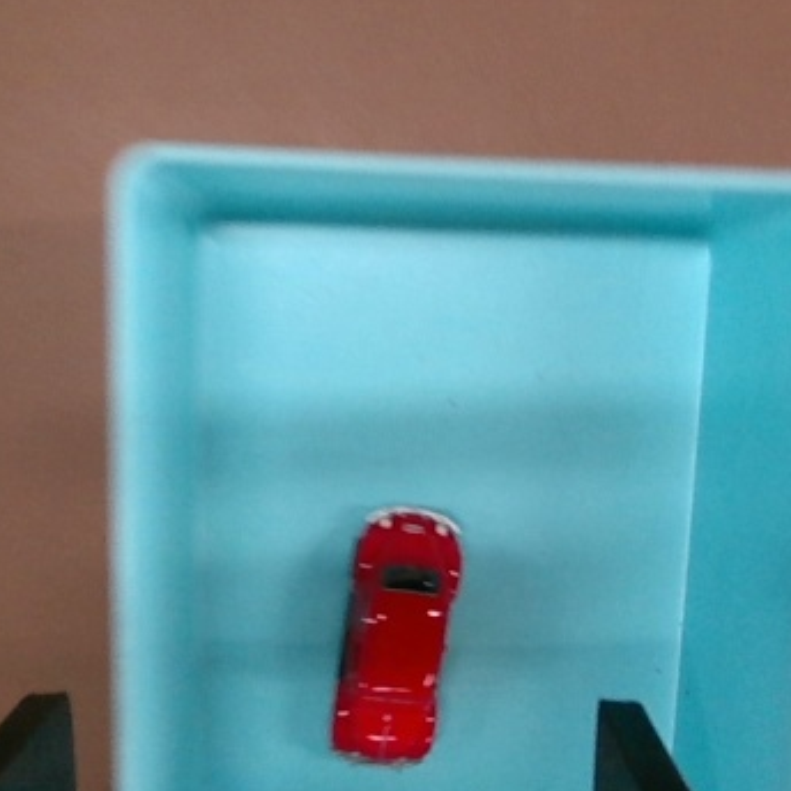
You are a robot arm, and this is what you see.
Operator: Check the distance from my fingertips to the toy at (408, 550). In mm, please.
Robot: 206 millimetres.
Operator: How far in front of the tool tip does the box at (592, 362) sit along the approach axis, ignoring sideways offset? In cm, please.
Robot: 23.2 centimetres.
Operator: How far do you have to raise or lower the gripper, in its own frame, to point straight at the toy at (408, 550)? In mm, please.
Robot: Down 27 millimetres.
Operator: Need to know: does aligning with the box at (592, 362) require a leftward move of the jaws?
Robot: No.
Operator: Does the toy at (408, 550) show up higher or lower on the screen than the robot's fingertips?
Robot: Higher.
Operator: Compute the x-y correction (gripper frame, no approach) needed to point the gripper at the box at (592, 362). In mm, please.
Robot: Right 96 millimetres; up 49 millimetres.
